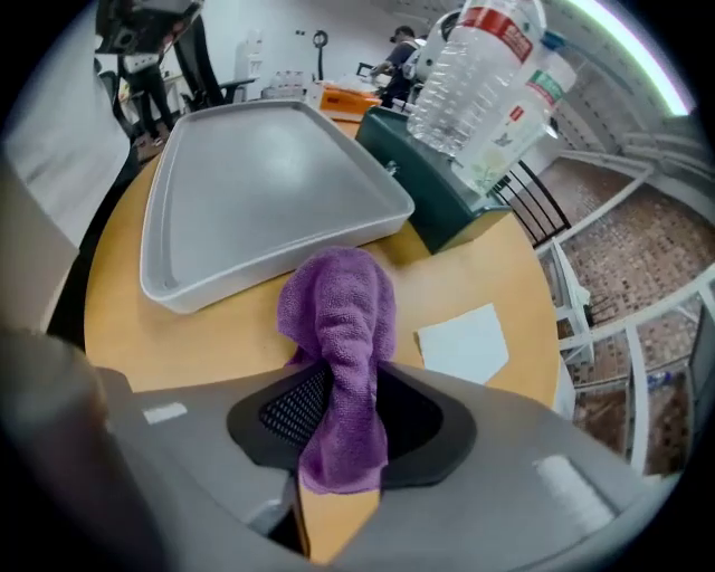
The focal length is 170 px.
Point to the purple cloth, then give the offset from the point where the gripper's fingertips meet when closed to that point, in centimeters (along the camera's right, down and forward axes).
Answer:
(336, 318), offset (-0.4, -3.1, -0.9)

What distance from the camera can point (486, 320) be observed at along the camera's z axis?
188 mm

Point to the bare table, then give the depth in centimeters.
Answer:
(211, 334), 11.1 centimeters

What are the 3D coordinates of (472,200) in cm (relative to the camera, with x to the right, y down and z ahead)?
(13.2, -9.1, 15.7)

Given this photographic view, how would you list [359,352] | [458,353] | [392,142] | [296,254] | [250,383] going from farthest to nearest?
1. [392,142]
2. [458,353]
3. [296,254]
4. [359,352]
5. [250,383]

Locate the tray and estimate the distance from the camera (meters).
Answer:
(257, 180), 0.157 meters

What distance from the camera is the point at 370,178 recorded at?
0.208 metres

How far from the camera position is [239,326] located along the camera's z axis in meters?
0.121

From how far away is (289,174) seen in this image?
0.173 meters

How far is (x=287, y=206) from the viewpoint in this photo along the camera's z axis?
15.8 cm

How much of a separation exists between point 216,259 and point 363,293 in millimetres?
133

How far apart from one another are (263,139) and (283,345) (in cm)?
28.0

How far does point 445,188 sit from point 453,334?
16.1 centimetres

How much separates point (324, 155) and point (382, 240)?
15.2cm

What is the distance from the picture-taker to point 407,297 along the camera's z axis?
6.66 inches

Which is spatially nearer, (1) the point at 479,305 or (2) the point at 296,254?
(2) the point at 296,254

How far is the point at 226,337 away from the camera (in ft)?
0.375

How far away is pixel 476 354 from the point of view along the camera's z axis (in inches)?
6.38

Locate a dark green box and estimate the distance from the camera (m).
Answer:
(440, 196), 0.167 m

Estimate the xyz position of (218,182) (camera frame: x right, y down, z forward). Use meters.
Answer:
(-0.159, -0.114, 0.147)

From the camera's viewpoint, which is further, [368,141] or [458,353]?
[368,141]

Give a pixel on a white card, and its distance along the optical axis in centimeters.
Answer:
(464, 344), 16.3 centimeters
